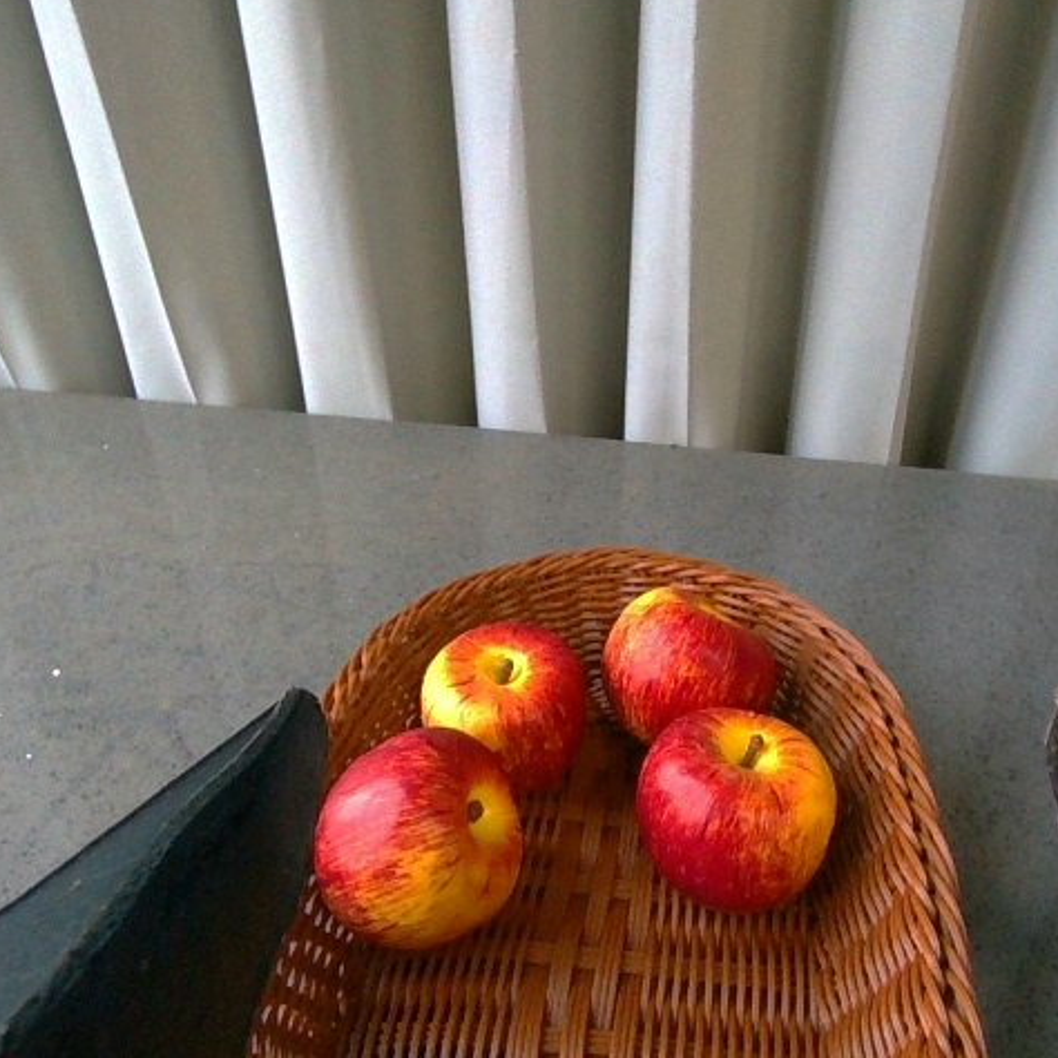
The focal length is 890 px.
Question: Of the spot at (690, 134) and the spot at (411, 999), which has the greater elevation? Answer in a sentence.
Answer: It's the spot at (690, 134).

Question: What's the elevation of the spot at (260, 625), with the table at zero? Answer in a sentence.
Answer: It's 0.0 centimeters up.

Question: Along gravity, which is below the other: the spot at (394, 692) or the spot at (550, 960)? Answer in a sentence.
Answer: The spot at (550, 960) is lower.

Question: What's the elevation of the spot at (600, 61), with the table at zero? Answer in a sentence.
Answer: Its height is 27.2 centimeters.

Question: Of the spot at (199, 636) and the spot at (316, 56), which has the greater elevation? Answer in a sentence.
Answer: It's the spot at (316, 56).

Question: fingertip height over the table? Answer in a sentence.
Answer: The drop is 24.6 centimeters.

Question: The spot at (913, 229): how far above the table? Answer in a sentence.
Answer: Its height is 18.2 centimeters.

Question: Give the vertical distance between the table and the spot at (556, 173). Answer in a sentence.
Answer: Its height is 20.5 centimeters.

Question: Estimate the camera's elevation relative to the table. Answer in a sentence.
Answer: The camera is at 31.8 centimeters.

